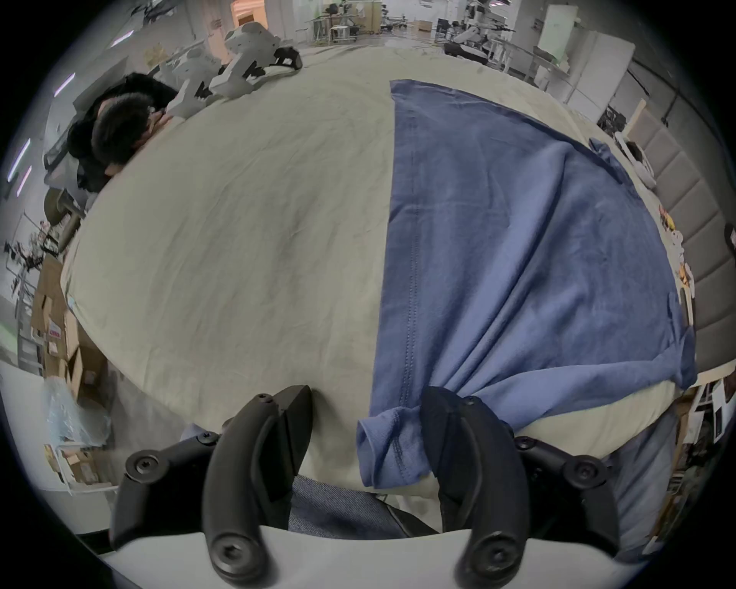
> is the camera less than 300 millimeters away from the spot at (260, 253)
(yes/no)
Yes
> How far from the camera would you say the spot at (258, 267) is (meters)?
0.126 meters
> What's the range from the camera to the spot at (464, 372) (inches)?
5.5 inches
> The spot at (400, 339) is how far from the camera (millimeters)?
142 millimeters
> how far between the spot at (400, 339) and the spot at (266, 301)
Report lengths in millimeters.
88 millimeters
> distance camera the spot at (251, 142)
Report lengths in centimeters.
17.8 centimeters
